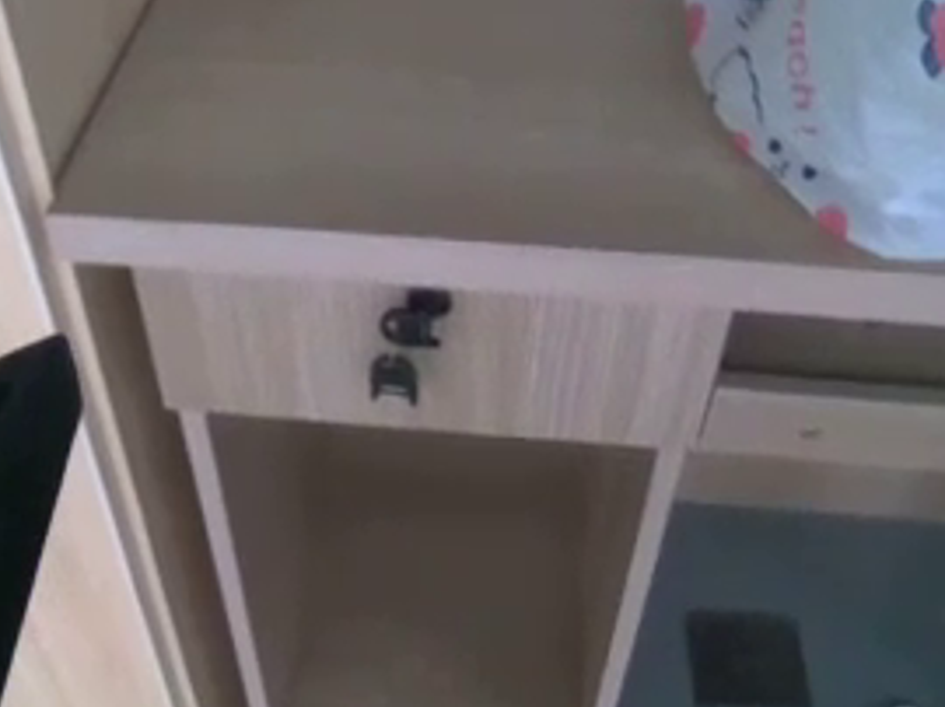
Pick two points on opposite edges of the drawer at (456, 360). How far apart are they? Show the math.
Physical span ≈ 28.3 cm
Opposite edges: (150, 337), (712, 381)
Span in pixels = √((712 - 150)² + (381 - 337)²) = 564 px
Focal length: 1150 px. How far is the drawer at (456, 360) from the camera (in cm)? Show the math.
Distance from the camera = focal length · physical span / span in pixels = 1150 · 28.3 / 564 = 57.7 cm
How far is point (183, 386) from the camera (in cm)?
60.9
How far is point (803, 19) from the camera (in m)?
0.452
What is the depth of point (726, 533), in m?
1.194
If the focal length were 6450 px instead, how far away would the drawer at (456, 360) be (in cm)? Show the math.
Distance from the camera = focal length · physical span / span in pixels = 6450 · 28.3 / 564 = 323.6 cm
